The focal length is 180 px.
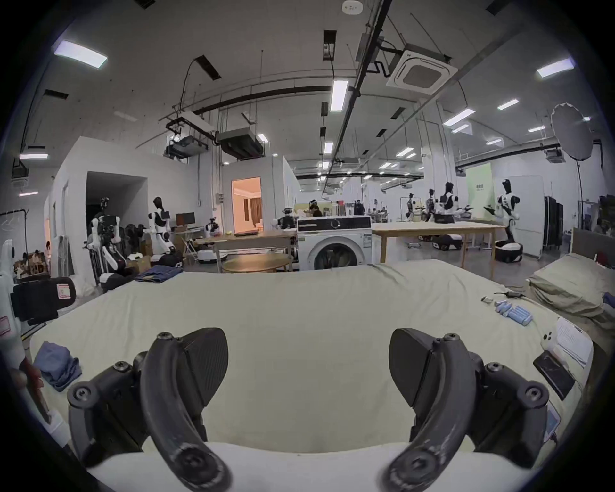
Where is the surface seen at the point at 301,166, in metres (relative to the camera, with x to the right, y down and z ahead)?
(-0.312, -4.032, 8.666)

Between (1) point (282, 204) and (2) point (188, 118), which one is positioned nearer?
(2) point (188, 118)

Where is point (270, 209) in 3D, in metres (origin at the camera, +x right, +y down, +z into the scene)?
(-1.298, -1.268, 6.240)

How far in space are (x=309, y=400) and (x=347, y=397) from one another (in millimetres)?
66

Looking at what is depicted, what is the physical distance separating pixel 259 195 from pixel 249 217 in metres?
0.980

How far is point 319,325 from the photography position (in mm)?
475

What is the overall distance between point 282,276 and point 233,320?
43.6cm

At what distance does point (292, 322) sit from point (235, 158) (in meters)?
7.137

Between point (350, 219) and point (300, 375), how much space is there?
1.210 m

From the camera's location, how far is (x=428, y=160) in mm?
5167

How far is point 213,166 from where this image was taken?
17.785ft

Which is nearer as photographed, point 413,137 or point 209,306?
point 209,306

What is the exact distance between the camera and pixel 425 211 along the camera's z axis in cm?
496.9

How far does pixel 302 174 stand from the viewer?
831.1cm

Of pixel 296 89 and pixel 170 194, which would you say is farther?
pixel 170 194

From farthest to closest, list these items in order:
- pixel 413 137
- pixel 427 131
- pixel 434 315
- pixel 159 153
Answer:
1. pixel 413 137
2. pixel 427 131
3. pixel 159 153
4. pixel 434 315

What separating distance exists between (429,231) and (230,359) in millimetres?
1597

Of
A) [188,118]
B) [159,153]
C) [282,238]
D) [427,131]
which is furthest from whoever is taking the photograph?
[427,131]

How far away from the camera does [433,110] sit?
445.0 centimetres

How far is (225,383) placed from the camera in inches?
10.52

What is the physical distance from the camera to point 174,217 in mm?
4463

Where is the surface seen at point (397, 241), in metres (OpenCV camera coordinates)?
(2.721, -0.150, 5.044)

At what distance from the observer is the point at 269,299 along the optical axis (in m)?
0.659
